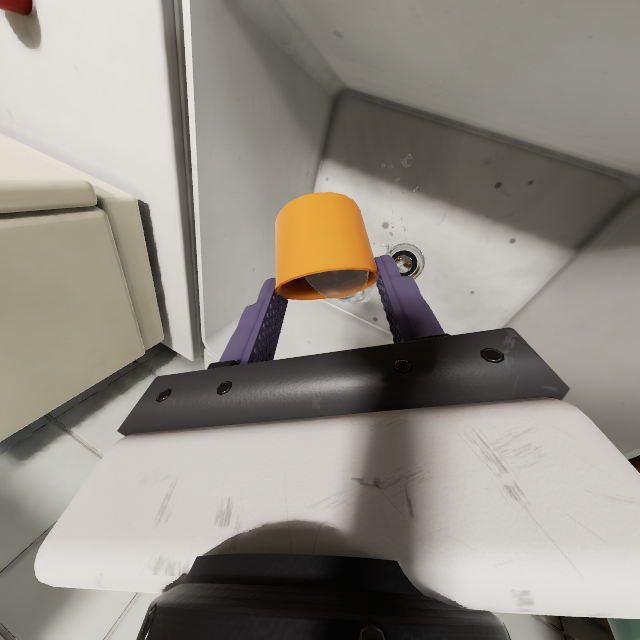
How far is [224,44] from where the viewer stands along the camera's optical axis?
0.232 metres

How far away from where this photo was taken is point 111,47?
0.814 feet

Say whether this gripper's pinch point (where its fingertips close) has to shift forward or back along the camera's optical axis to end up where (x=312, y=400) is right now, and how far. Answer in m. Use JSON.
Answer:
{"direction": "back", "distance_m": 0.093}

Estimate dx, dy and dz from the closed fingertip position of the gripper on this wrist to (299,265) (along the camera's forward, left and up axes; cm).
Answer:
(-3.6, 1.6, 0.1)

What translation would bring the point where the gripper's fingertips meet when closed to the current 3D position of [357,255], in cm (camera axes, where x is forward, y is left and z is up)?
(-3.4, -1.4, 0.7)

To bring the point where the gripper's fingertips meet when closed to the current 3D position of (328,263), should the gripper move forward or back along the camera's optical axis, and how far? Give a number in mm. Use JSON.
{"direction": "back", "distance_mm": 40}

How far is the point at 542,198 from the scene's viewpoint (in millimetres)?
387

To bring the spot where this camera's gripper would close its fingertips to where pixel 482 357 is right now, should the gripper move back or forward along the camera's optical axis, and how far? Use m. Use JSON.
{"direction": "back", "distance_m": 0.095}

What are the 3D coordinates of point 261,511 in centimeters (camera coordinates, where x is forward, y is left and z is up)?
(4.1, 1.0, -3.4)

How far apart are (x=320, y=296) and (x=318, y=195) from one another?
69mm

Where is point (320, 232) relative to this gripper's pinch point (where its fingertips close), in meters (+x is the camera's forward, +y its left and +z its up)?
(-0.036, 0.005, 0.018)

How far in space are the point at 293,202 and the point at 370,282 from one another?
0.066 m

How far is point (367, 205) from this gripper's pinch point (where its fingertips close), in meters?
0.422

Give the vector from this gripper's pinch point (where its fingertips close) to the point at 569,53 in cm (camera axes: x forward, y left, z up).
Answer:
(2.0, -17.9, 17.1)

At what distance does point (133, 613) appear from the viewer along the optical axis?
0.277 m

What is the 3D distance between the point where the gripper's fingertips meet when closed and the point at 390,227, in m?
0.418

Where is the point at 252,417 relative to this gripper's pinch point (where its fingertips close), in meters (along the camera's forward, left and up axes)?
(-0.093, 0.022, -0.050)

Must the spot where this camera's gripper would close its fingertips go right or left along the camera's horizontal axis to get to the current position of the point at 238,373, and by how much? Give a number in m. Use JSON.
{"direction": "left", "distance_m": 0.030}

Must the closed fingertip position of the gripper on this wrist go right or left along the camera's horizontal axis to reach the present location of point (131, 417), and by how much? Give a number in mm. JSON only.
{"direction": "left", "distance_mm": 60}

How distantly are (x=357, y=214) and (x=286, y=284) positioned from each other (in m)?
0.061
